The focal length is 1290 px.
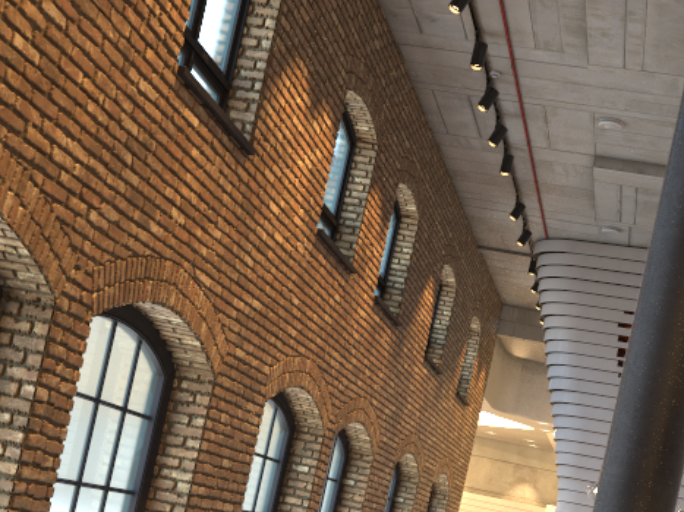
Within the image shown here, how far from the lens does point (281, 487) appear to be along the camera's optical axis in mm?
13201

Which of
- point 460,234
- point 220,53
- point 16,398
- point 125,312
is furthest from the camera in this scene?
point 460,234

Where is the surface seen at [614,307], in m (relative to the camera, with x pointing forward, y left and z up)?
(19.07, -3.98, -0.77)

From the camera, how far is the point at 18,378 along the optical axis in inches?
271

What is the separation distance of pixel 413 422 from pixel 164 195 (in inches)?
419

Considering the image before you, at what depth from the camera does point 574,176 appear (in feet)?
53.9

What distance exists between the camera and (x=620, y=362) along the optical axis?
18.9 meters

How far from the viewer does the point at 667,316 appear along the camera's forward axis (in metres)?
6.12

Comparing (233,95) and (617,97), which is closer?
(233,95)

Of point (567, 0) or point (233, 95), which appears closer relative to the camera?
point (233, 95)

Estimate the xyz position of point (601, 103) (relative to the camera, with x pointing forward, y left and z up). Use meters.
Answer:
(13.80, -2.66, 1.53)

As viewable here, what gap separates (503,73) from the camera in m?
13.6

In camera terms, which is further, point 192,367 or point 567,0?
point 567,0

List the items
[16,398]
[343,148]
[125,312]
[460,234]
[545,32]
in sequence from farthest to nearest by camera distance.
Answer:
[460,234] > [343,148] > [545,32] > [125,312] > [16,398]

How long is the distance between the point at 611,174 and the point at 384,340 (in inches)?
129

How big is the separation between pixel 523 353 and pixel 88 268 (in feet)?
80.6

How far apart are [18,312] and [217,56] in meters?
3.18

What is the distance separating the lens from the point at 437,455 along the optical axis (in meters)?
21.1

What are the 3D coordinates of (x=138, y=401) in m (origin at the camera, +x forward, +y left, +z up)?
(9.26, 1.47, -1.04)

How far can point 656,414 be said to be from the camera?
6.01 metres

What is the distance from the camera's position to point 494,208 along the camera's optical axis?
18756 mm

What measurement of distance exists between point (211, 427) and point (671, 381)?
4565 millimetres

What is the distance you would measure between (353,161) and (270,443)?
9.87 ft
